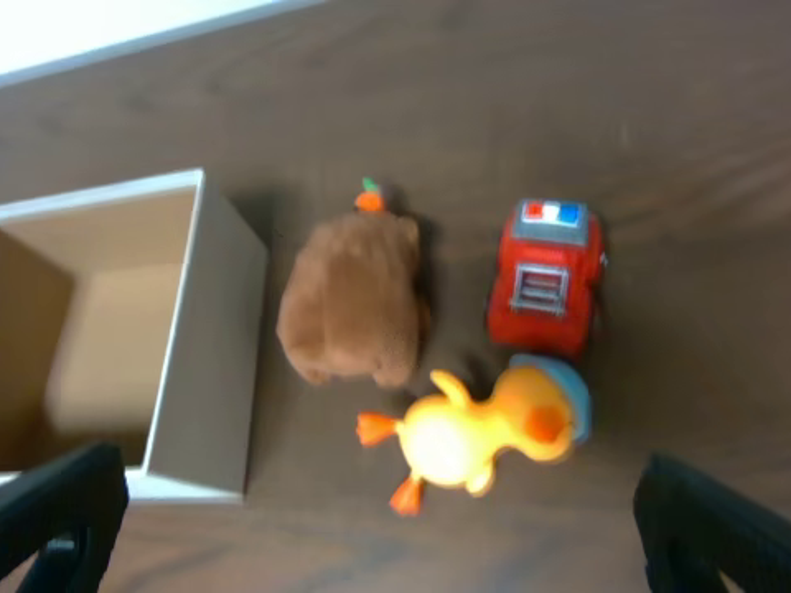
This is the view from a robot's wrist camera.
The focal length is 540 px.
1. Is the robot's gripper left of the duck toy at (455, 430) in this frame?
yes
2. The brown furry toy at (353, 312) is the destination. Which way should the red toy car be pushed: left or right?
left
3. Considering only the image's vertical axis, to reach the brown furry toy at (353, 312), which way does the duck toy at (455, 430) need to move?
up
